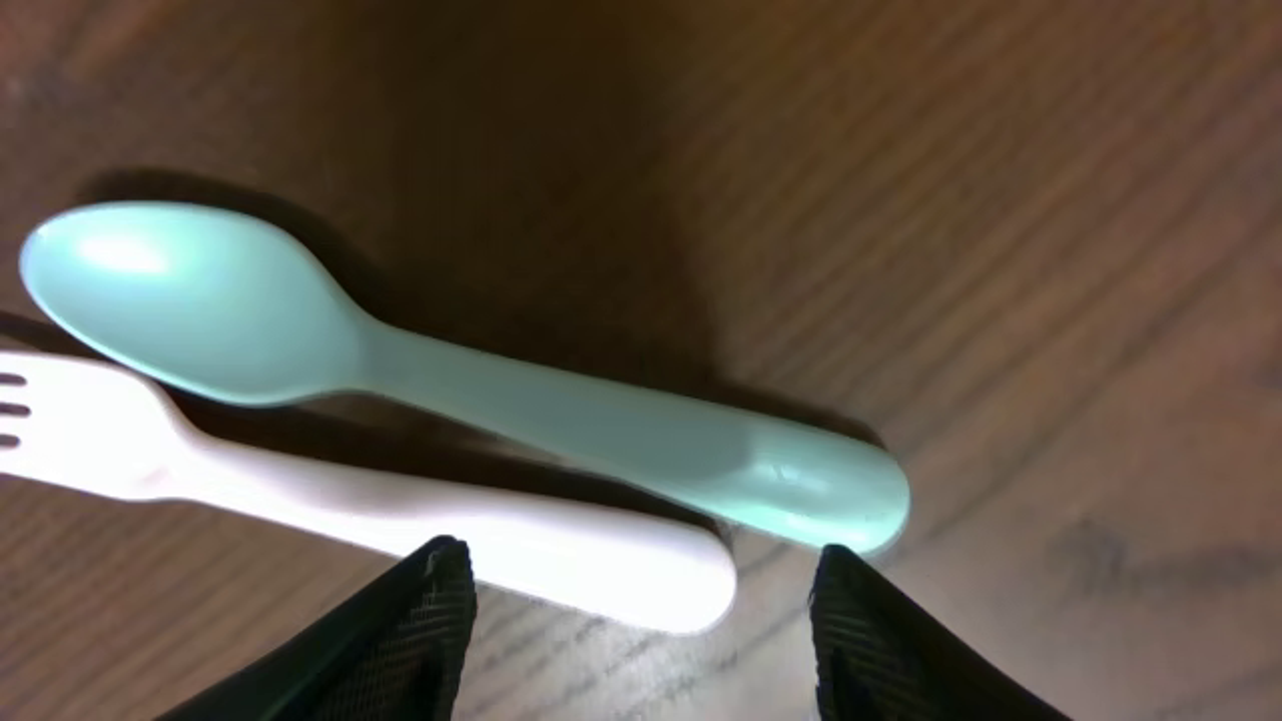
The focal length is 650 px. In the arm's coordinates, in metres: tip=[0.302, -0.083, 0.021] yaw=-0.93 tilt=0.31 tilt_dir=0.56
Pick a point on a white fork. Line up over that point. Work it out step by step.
White fork: at (629, 567)
Spot straight below the gripper: (630, 515)
Gap right in the image ≈ -0.001 m
Gap up in the image ≈ -0.011 m
Image right, in the arm's axes = (cos(yaw), sin(yaw)) = (cos(-0.93), sin(-0.93)) = (0.598, -0.802)
Image up, in the arm's axes = (-sin(yaw), cos(yaw)) = (0.802, 0.598)
Move = gap right × image right + gap up × image up = -0.001 × (0.598, -0.802) + (-0.011) × (0.802, 0.598) = (-0.009, -0.006) m
New position = tip + move = (0.302, -0.083) + (-0.009, -0.006) = (0.293, -0.089) m
Length of the move = √((-0.009)² + (-0.006)²) = 0.011 m
Lined up before the move (within 0.02 m)? 0.011 < 0.02, so yes
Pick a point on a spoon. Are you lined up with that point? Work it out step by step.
Spoon: at (181, 283)
Spot straight below the gripper: (630, 515)
Gap right in the image ≈ -0.082 m
Gap up in the image ≈ 0.045 m
Image right, in the arm's axes = (cos(yaw), sin(yaw)) = (cos(-0.93), sin(-0.93)) = (0.598, -0.802)
Image up, in the arm's axes = (-sin(yaw), cos(yaw)) = (0.802, 0.598)
Move = gap right × image right + gap up × image up = -0.082 × (0.598, -0.802) + 0.045 × (0.802, 0.598) = (-0.013, 0.093) m
New position = tip + move = (0.302, -0.083) + (-0.013, 0.093) = (0.289, 0.010) m
Length of the move = √((-0.013)² + 0.093²) = 0.094 m
Lined up (within 0.02 m)? 0.094 ≥ 0.02, so no
